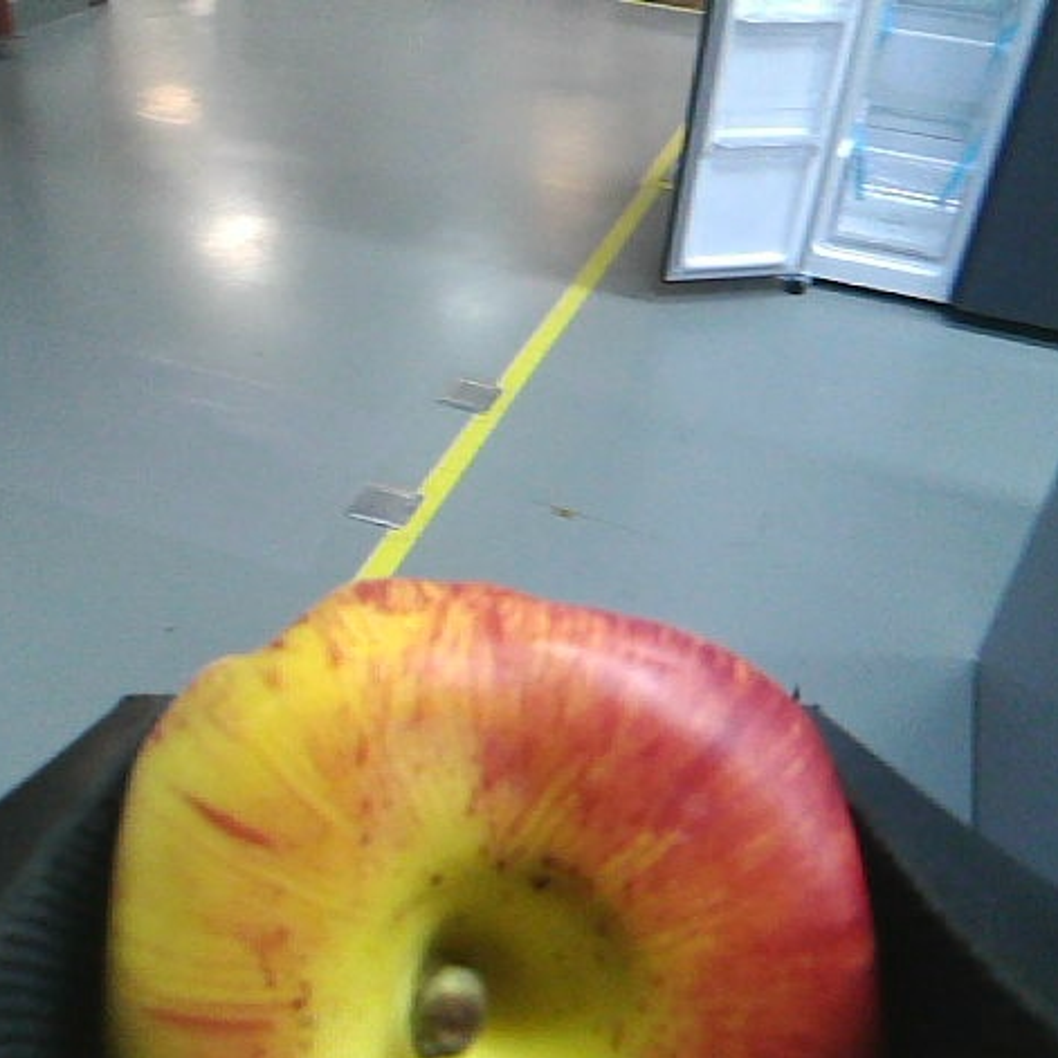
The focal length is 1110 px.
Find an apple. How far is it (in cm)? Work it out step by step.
Location: (470, 830)
Edges: (122, 828), (852, 828)
Size in pixels = 852 - 122 = 730 px
Physical size ~ 5.9 cm
Distance from the camera = focal length * physical size / size in pixels = 1110 * 5.9 / 730 = 9.0 cm
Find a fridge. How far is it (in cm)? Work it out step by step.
Location: (845, 117)
Edges: (689, 127), (996, 151)
Size in pixels = sqrt((996 - 689)**2 + (151 - 127)**2) = 308 px
Physical size ~ 73.6 cm
Distance from the camera = focal length * physical size / size in pixels = 1110 * 73.6 / 308 = 265.2 cm
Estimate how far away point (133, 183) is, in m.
3.20
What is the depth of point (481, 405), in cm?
232.7
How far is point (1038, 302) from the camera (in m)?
2.67
